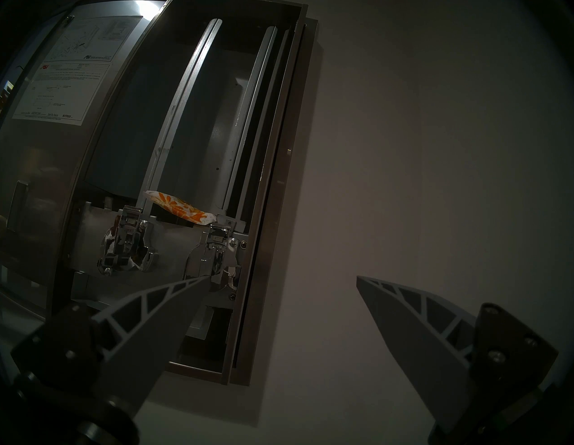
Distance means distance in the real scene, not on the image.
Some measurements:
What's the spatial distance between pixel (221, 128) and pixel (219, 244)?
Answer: As the crow flies, pixel (221, 128) to pixel (219, 244) is 9.8 inches.
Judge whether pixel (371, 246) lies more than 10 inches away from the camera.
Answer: yes
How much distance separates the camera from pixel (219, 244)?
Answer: The range from the camera to pixel (219, 244) is 11.1 inches.
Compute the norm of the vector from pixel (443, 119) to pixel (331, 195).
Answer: In the real scene, pixel (443, 119) and pixel (331, 195) are separated by 10.3 inches, point to point.
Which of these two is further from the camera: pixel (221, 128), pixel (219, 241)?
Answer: Of pixel (221, 128) and pixel (219, 241), the one farther from the camera is pixel (221, 128).
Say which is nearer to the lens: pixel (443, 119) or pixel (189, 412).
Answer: Comparing how far pixel (443, 119) and pixel (189, 412) are from the camera, the nearer is pixel (189, 412).
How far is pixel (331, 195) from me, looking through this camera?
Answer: The depth of pixel (331, 195) is 14.4 inches.
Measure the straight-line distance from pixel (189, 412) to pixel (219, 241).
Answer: Going straight from pixel (189, 412) to pixel (219, 241) covers 11.0 inches.
